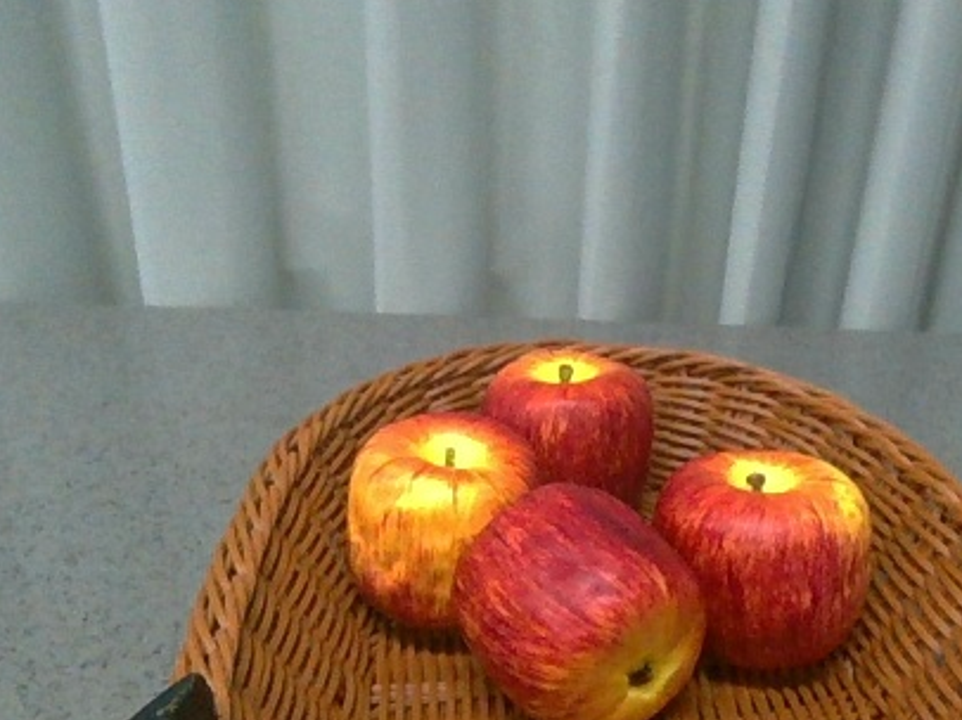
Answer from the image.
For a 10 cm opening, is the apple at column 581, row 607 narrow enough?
Yes
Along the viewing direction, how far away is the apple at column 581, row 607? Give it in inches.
About 10.0 in
